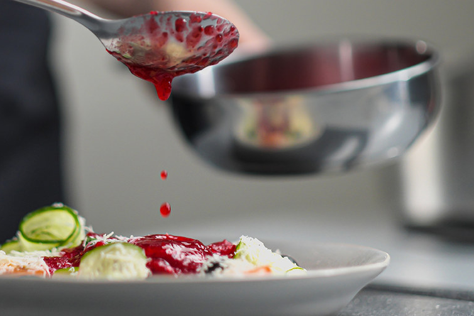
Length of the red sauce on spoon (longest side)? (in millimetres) I'd say 57 millimeters.
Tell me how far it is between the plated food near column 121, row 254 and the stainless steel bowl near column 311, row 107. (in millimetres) That's roughly 188 millimeters.
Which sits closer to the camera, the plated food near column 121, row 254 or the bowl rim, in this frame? It's the plated food.
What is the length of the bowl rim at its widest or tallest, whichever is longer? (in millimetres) Somewhere around 149 millimeters.
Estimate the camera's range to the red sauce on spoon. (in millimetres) Estimated at 477 millimeters.
